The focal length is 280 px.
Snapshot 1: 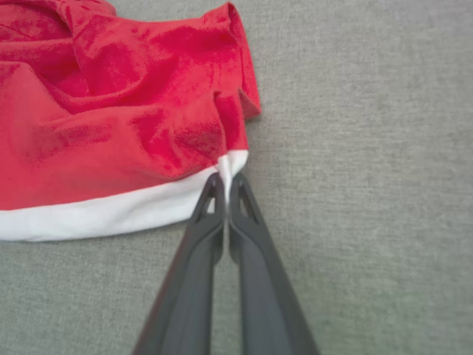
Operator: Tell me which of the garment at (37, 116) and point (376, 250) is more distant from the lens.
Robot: the garment at (37, 116)
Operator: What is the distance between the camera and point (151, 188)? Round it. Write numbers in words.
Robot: twelve centimetres
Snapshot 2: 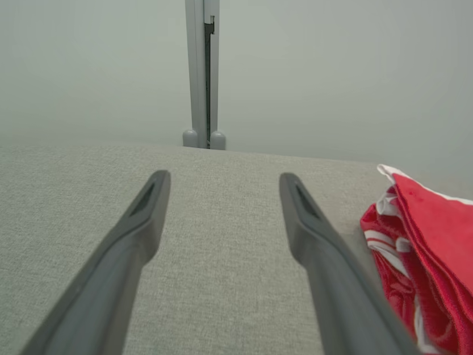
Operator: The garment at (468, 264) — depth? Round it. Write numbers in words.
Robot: seventeen centimetres
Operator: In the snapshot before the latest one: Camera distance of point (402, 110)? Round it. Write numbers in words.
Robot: twelve centimetres
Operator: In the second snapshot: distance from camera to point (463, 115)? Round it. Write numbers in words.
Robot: fifty-nine centimetres
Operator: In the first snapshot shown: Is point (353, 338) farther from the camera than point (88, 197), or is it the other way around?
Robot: point (88, 197)
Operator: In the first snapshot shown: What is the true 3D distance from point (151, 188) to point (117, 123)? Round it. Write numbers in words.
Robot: three centimetres
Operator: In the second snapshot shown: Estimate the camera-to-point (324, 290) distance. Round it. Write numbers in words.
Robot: seven centimetres
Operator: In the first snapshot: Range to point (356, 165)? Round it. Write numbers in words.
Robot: twelve centimetres
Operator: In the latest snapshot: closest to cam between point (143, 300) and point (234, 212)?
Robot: point (143, 300)
